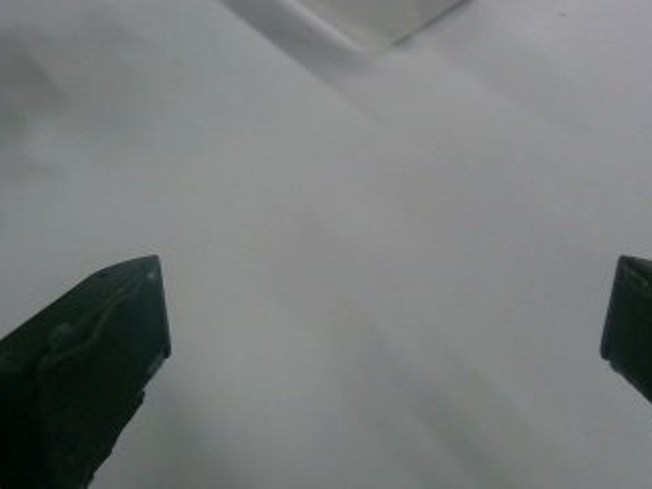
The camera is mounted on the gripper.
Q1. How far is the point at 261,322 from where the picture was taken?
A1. 7.5 in

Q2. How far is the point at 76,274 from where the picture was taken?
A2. 8.4 in

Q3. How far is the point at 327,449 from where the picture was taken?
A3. 6.5 in

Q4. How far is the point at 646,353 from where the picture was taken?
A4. 2.9 in

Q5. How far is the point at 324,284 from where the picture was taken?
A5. 7.7 in

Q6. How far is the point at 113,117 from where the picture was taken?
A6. 10.3 in

